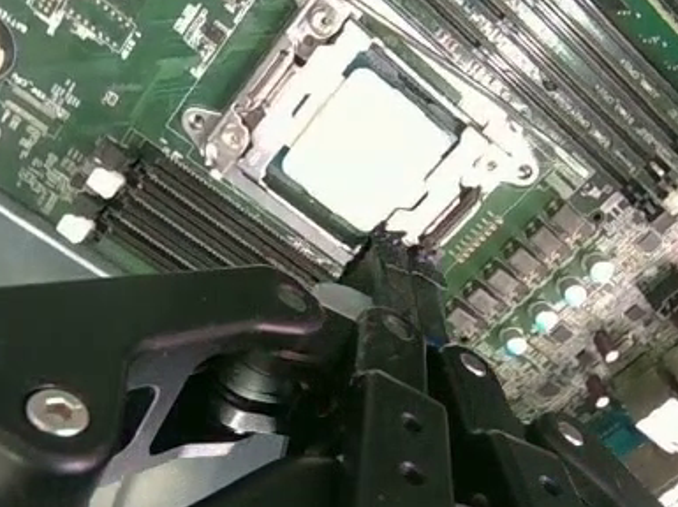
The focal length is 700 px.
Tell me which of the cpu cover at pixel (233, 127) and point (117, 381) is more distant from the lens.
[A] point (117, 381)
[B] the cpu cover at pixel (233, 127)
[B] the cpu cover at pixel (233, 127)
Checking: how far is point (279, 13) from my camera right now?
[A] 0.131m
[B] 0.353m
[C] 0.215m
[C] 0.215m
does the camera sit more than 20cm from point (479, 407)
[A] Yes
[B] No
[B] No
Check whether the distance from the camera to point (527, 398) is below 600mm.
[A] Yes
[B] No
[A] Yes
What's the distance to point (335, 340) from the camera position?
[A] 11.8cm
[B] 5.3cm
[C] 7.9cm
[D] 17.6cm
[A] 11.8cm
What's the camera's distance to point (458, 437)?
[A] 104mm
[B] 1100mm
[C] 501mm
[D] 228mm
[A] 104mm
